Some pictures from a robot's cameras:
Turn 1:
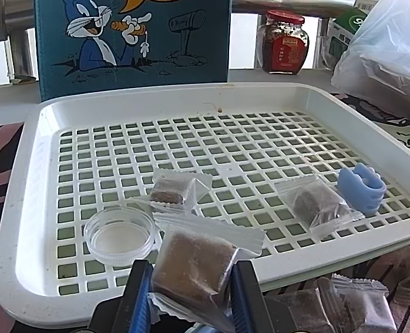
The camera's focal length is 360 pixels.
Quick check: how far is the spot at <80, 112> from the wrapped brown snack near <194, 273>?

10.4 inches

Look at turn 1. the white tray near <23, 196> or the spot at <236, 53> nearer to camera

The white tray near <23, 196>

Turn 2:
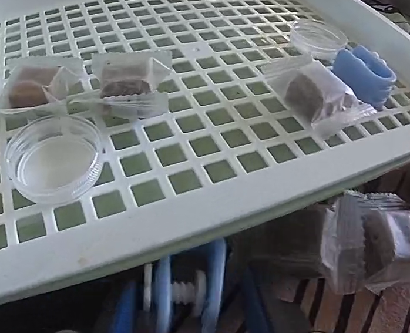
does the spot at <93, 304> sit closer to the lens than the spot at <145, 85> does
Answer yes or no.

Yes

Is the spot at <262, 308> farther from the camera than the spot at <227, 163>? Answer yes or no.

No

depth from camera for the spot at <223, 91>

7.4 inches

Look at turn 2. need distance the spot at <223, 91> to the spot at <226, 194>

3.7 inches

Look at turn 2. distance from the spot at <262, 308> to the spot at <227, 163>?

2.8 inches

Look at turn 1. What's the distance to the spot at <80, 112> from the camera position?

13.1 inches

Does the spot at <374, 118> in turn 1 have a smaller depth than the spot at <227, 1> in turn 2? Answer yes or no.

No

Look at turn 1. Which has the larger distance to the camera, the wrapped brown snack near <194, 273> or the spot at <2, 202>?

The spot at <2, 202>

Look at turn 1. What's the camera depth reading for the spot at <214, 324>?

4.5 inches

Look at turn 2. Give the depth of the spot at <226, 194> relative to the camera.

4.3 inches

